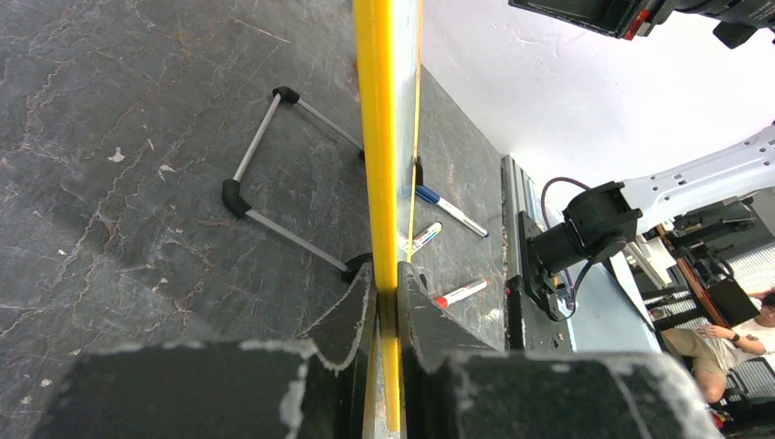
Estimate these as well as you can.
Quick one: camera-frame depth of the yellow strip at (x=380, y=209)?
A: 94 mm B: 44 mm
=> A: 94 mm
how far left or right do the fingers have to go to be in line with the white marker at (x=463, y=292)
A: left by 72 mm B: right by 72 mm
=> B: right by 72 mm
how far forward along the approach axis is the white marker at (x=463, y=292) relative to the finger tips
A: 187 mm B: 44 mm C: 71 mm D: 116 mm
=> D: 116 mm
